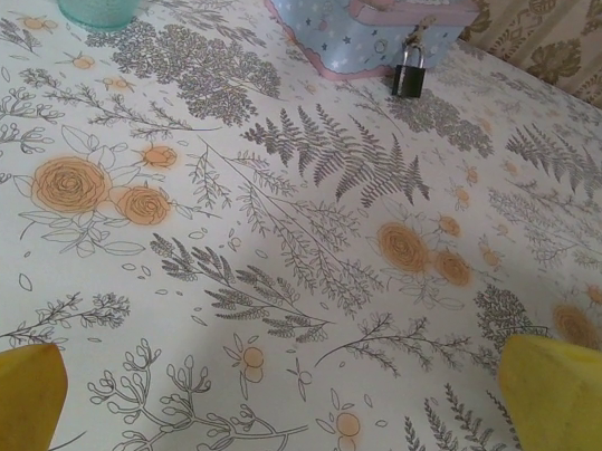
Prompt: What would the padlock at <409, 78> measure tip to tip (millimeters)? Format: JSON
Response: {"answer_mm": 51}

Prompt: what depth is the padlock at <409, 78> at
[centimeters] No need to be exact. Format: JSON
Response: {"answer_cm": 41}

